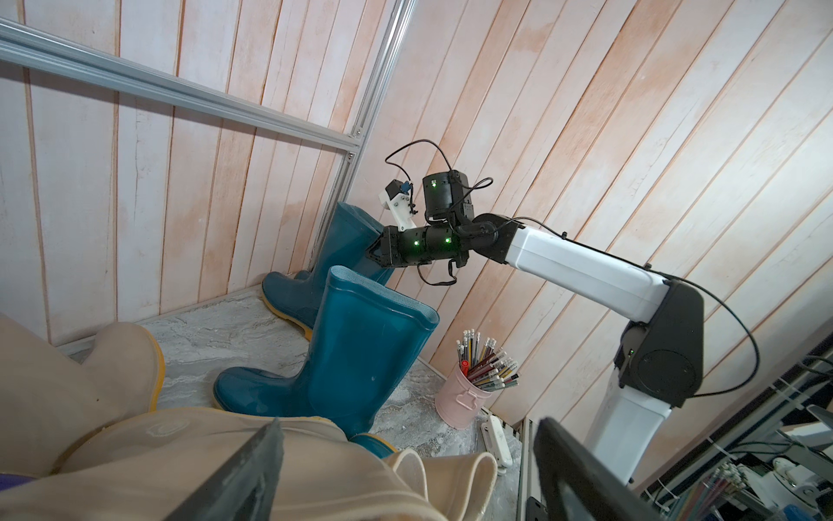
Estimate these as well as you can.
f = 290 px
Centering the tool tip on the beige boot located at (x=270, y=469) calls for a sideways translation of 4.1 cm to the left.
